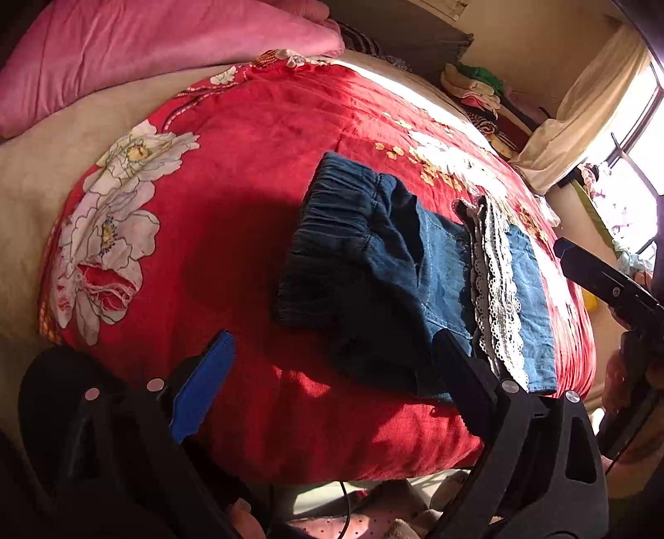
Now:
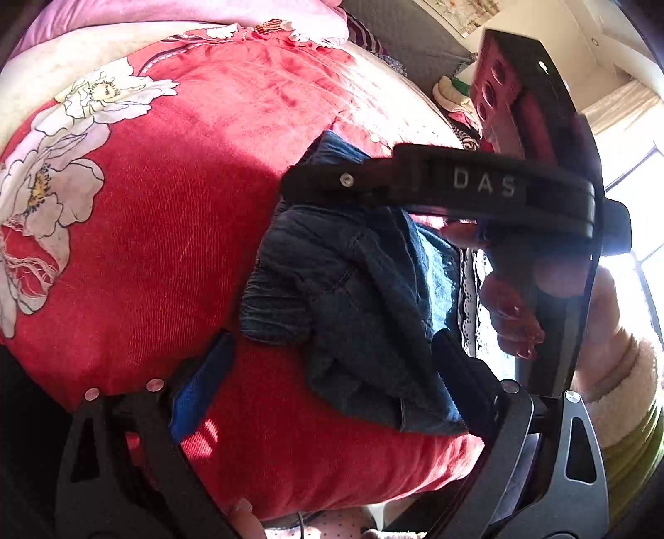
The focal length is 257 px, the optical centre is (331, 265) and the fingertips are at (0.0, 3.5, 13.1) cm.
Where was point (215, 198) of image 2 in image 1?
[248, 225]
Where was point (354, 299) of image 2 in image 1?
[364, 293]
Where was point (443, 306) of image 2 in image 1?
[455, 286]
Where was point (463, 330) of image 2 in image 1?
[477, 306]
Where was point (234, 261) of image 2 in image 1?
[268, 269]
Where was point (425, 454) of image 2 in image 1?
[452, 423]
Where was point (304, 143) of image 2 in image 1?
[314, 166]
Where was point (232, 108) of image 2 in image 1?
[248, 149]
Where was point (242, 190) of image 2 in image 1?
[268, 216]
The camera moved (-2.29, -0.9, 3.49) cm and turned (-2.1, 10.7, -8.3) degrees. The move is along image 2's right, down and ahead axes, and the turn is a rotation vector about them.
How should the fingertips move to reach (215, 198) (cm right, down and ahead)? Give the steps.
Same point in image 1: (248, 225)
Lens distortion: too large to triangulate
Estimated depth ~ 11.9 cm
Right of the camera ~ -5.9 cm
Down from the camera ~ -3.4 cm
Offset = (right, down, depth) - fingertips = (-5.9, -3.4, 11.9) - (0.0, 3.5, 13.1) = (-5.9, -6.9, -1.2) cm
Between the fingers? no
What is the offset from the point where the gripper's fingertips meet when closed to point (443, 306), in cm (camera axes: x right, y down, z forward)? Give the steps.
Same point in image 1: (455, 286)
Lens distortion: small
Without the rotation = (455, 286) rotated by (2.1, -10.7, 8.3) degrees = (397, 289)
Parallax in x = 397 - 443 = -46 px
Pixels from centre = 397 - 331 = 66 px
Depth = (focal length * move right - pixels from centre * move ahead) / parallax = (257 * (-2.29) - 66 * 3.49) / (-46) = (-588.53 - 230.34) / (-46) = -818.87 / (-46) = 17.8 cm
Right of the camera ~ 8.4 cm
Down from the camera ~ 3.1 cm
Offset = (right, down, depth) - fingertips = (8.4, 3.1, 17.8) - (0.0, 3.5, 13.1) = (8.4, -0.4, 4.7) cm
Between the fingers? no
